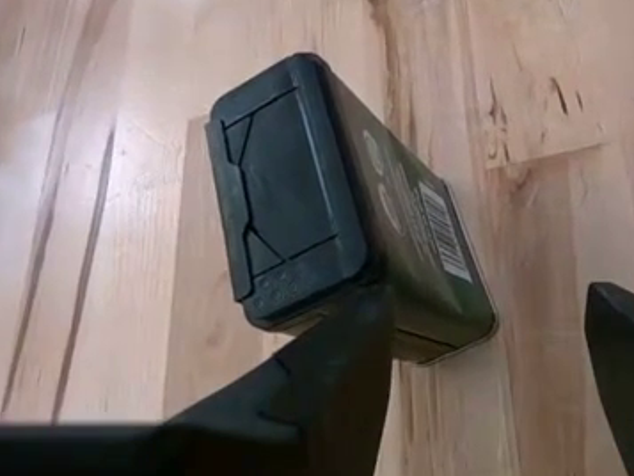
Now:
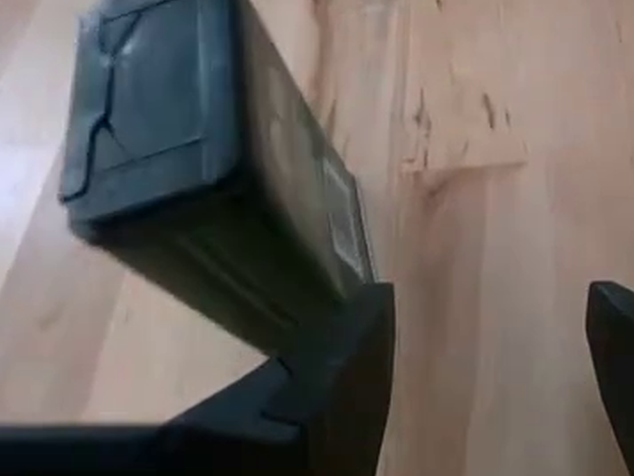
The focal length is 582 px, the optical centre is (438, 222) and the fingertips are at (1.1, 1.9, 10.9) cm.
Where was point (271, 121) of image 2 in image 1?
[377, 187]
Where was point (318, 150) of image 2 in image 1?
[413, 178]
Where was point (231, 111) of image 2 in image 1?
[351, 205]
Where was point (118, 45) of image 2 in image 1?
[242, 151]
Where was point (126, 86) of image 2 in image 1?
[259, 190]
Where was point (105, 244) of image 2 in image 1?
[275, 328]
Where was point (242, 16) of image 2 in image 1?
[335, 100]
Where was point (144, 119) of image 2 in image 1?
[282, 221]
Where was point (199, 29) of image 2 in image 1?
[307, 128]
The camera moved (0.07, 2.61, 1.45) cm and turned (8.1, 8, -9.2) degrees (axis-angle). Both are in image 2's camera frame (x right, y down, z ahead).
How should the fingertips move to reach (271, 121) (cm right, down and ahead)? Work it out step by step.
Same point in image 1: (377, 187)
Lens distortion: small
With the camera's turn undone = (377, 187) rotated by (-8.1, -8, 9.2) degrees = (293, 253)
Shift in y = 253 - 121 = 132 px
Pixels from centre = 253 - 222 = 31 px
Depth = (focal length * move down - pixels from centre * move ahead) / shift = (582 * 2.61 - 31 * 1.45) / 132 = (1519.02 - 44.95) / 132 = 1474.07 / 132 = 11.2 cm
Right of the camera = (x - centre x) * depth / focal length = (271 - 438) * 11.2 / 582 = -3.2 cm
Down from the camera = (y - centre y) * depth / focal length = (121 - 222) * 11.2 / 582 = -1.9 cm
From the fingertips = (right, down, depth) - fingertips = (-3.2, -1.9, 11.2) - (1.1, 1.9, 10.9) = (-4.3, -3.8, 0.3) cm
Between the fingers? no
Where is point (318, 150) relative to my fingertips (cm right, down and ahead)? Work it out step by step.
Same point in image 1: (413, 178)
Lens distortion: small
With the camera's turn undone = (413, 178) rotated by (-8.1, -8, 9.2) degrees = (332, 250)
Shift in y = 250 - 150 = 100 px
Pixels from centre = 250 - 222 = 28 px
Depth = (focal length * move down - pixels from centre * move ahead) / shift = (582 * 2.61 - 28 * 1.45) / 100 = (1519.02 - 40.6) / 100 = 1478.42 / 100 = 14.8 cm
Right of the camera = (x - centre x) * depth / focal length = (318 - 438) * 14.8 / 582 = -3.1 cm
Down from the camera = (y - centre y) * depth / focal length = (150 - 222) * 14.8 / 582 = -1.8 cm
From the fingertips = (right, down, depth) - fingertips = (-3.1, -1.8, 14.8) - (1.1, 1.9, 10.9) = (-4.2, -3.7, 3.9) cm
Between the fingers? no
